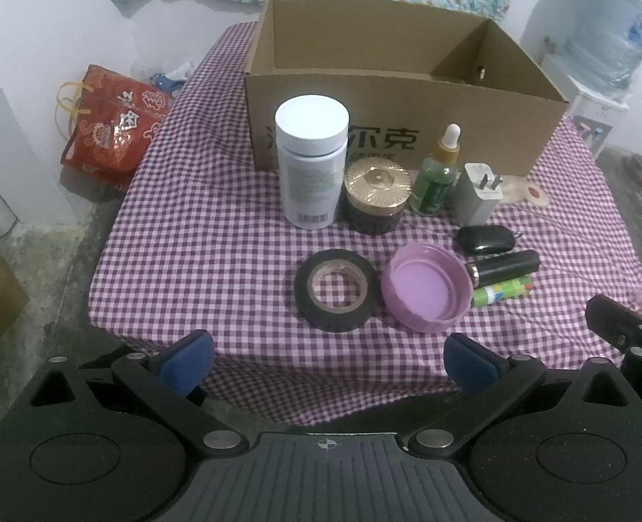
What's the depth to the black key fob @ (486,238)? Give it in centimetres. Just the number.

29.8

Estimate the camera's range to the red bag @ (111,126). Give it in centimetres. Just the number.

66.2

Please verify whether the lens is less than 14 cm from the white charger @ (477,201). (yes/no)

no

How much is the distance from the black tape roll @ (335,289) to the white bottle @ (313,166)? Give it in centimetres. Just the number.

9.5

How far back from the lens is the gold-lidded jar @ (375,195)? Give it in centimetres. Just the number.

28.1

Tell me how far it is between the pink lid @ (425,287) and the black key fob @ (486,238). Give it in centimetres. Just the number.

7.8

